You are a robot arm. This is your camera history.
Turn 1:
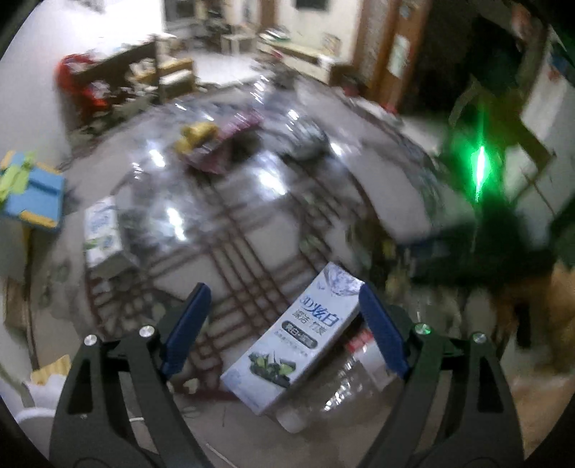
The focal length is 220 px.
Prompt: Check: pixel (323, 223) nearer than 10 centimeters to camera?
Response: no

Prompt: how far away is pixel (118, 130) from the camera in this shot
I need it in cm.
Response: approx. 42.0 centimeters

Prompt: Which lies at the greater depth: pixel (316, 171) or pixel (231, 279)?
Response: pixel (316, 171)

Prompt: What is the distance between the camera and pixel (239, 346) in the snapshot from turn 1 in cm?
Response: approx. 19.4 centimeters

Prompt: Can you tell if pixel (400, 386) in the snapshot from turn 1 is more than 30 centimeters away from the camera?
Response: no

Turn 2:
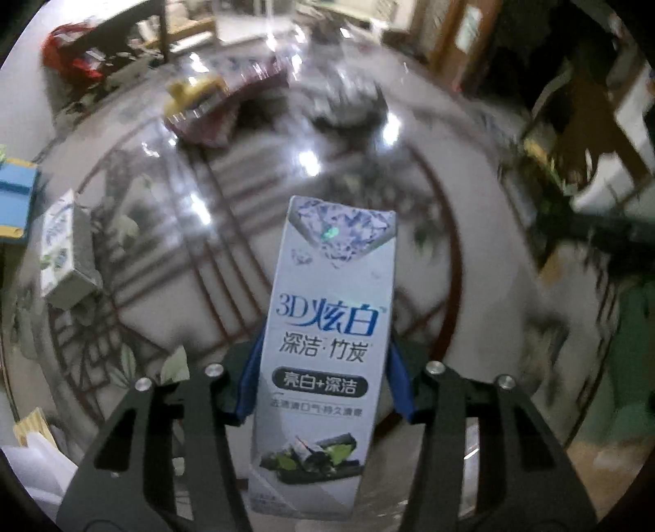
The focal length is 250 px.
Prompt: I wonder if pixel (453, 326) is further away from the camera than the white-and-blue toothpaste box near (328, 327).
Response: yes

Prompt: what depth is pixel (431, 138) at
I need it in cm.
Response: approx. 25.9 centimeters

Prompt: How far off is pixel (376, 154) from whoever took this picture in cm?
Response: approx. 23.5 centimeters

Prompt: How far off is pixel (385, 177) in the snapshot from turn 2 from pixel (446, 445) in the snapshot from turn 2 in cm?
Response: approx. 21.7 centimeters

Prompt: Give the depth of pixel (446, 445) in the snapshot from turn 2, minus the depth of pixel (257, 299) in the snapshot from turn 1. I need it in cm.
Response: -17.9 centimeters

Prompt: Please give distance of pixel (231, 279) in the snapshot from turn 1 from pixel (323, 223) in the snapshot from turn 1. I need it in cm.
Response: approx. 13.4 centimeters

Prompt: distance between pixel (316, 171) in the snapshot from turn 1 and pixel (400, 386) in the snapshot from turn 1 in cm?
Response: approx. 32.0 centimeters

